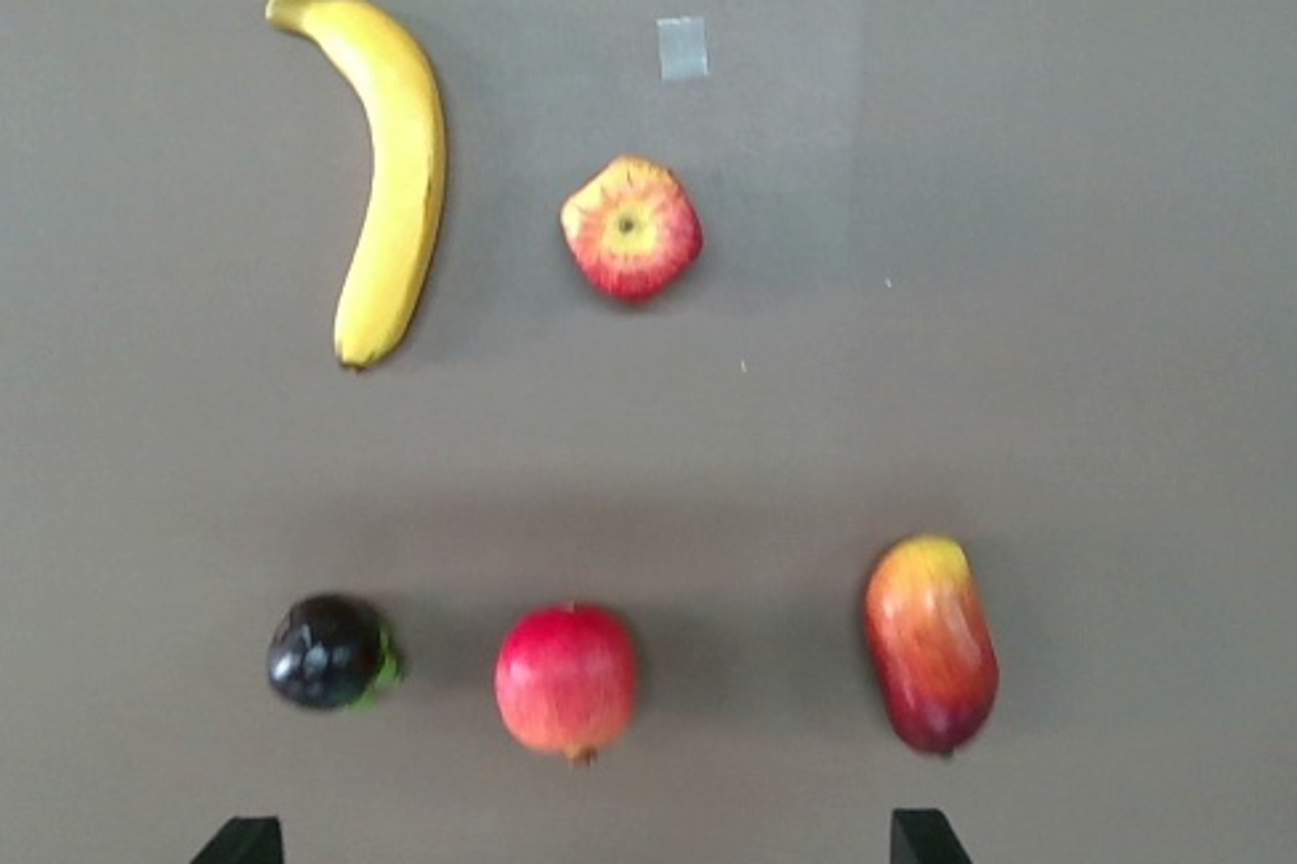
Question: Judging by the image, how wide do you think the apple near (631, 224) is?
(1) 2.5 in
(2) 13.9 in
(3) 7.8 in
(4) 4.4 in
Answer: 1

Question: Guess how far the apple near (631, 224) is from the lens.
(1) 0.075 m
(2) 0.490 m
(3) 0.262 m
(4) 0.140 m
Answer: 2

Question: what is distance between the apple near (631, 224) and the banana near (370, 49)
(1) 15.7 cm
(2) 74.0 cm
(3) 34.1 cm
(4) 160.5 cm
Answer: 1

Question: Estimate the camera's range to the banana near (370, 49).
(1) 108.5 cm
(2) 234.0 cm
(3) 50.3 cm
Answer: 3

